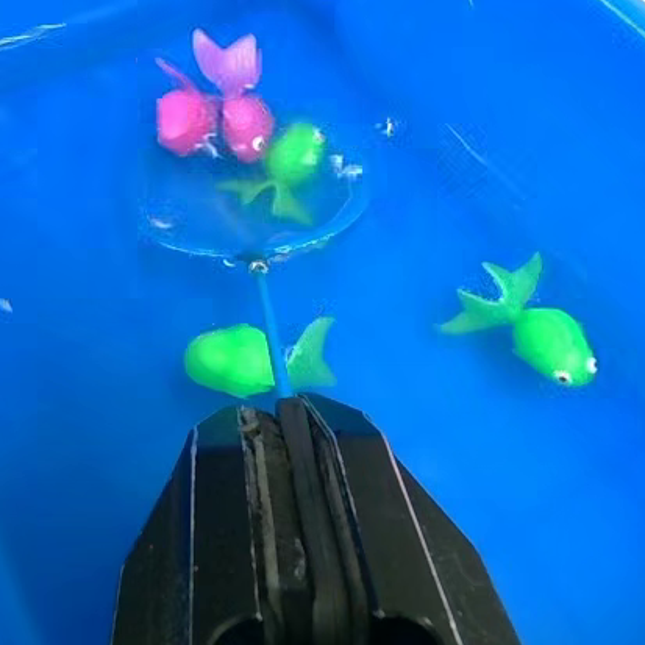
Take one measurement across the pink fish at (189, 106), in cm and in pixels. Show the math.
True span ≈ 1.7 cm
Opposite edges: (156, 106), (216, 106)
Span in the image = 216 − 156 = 60 px
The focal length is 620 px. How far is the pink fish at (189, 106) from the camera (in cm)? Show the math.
Depth = focal length × true span / span in the image = 620 × 1.7 / 60 = 17.6 cm
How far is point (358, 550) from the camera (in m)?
0.060
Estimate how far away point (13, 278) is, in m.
0.160
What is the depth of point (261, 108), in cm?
17.4
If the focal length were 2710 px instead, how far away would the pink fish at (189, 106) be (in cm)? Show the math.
Depth = focal length × true span / span in the image = 2710 × 1.7 / 60 = 76.8 cm
